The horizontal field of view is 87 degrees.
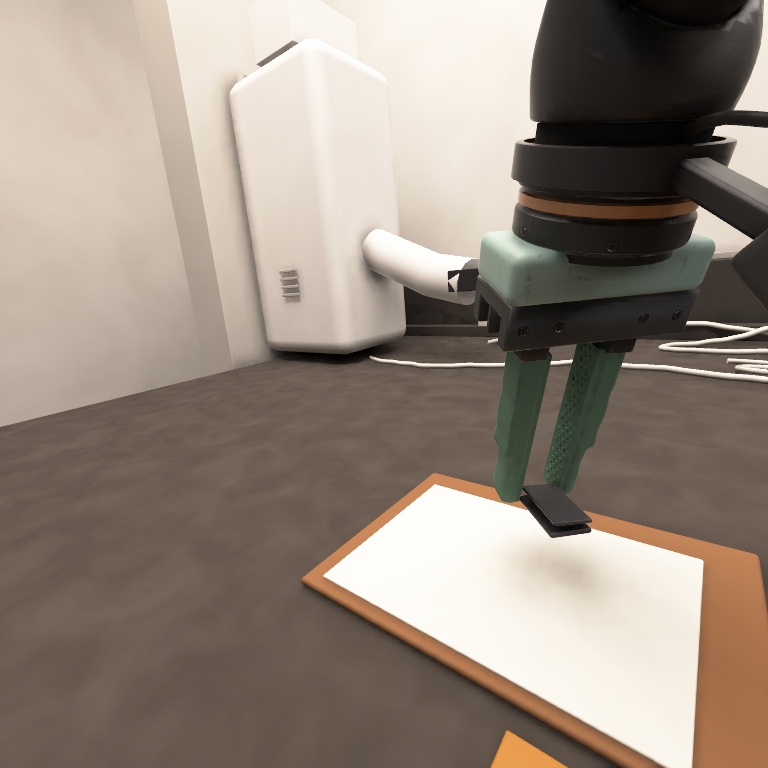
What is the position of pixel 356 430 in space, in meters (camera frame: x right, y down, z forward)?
(-0.034, 0.058, 0.505)

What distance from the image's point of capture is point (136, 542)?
31.0 cm

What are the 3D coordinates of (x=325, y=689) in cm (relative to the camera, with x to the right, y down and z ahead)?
(-2.7, 13.9, 18.4)

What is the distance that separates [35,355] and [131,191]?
767 millimetres

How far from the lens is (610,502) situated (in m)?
0.308

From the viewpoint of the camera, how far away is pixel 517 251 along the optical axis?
14.9 cm

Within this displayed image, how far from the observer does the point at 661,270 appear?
0.508 ft

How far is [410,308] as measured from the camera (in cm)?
131.8

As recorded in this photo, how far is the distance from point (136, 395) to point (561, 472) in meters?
0.820

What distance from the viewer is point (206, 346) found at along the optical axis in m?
1.051

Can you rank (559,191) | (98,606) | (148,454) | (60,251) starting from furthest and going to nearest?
1. (60,251)
2. (148,454)
3. (98,606)
4. (559,191)

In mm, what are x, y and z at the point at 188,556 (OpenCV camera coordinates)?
(-139, 122, 288)

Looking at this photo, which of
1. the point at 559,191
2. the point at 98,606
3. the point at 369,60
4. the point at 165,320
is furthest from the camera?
the point at 165,320

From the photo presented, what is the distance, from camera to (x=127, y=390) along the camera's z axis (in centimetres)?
175.6

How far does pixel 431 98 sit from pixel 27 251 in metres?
1.499

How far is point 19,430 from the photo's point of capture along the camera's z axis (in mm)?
632

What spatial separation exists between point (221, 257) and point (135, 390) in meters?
1.142

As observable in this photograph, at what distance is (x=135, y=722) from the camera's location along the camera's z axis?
0.177 metres

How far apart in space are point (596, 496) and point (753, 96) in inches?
40.94

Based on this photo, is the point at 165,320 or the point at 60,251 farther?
the point at 165,320

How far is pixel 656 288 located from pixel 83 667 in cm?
32.1

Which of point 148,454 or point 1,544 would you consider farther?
point 148,454
